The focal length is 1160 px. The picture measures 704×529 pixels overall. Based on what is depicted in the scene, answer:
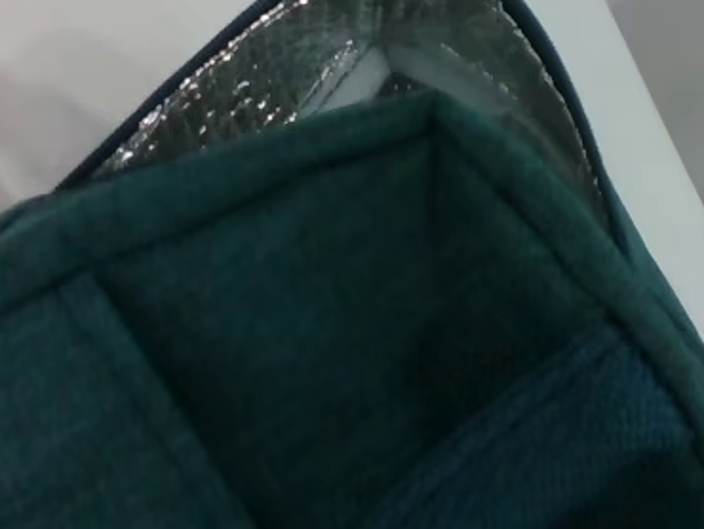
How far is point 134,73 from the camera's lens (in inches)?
15.35

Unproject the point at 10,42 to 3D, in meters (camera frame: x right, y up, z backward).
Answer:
(-0.101, 0.066, -0.352)

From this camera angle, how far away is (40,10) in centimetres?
36.7

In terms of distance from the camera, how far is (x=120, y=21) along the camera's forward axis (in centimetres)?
39.4

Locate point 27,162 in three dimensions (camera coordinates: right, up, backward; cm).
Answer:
(-9.2, 2.9, -33.9)

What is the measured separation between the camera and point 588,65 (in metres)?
0.76

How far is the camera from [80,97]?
366mm

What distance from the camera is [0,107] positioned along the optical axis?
339 mm

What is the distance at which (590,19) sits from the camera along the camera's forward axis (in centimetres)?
79.8

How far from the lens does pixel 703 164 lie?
1.64 m

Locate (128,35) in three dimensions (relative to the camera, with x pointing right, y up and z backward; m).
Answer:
(-0.075, 0.078, -0.395)

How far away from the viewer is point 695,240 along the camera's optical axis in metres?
0.79
